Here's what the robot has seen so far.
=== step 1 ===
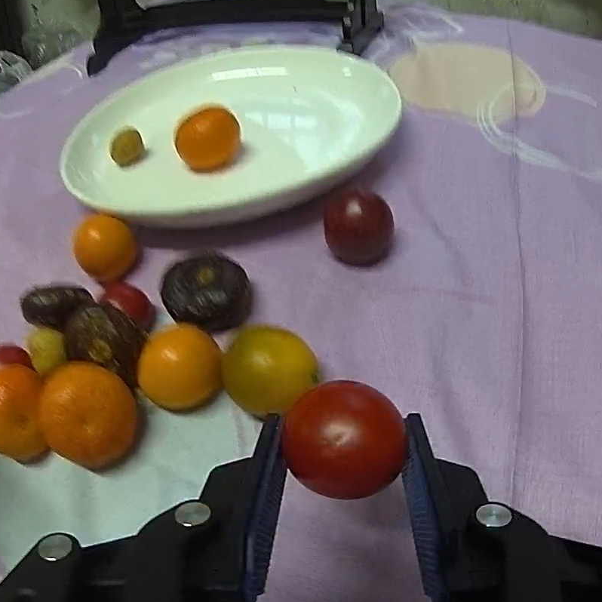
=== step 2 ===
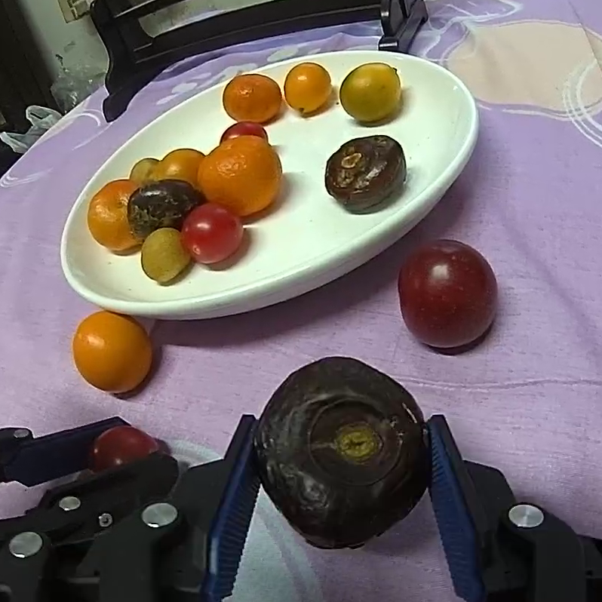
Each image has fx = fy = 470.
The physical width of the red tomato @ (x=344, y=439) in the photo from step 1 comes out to 29 mm.
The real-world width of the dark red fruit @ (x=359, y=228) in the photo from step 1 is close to 37 mm.
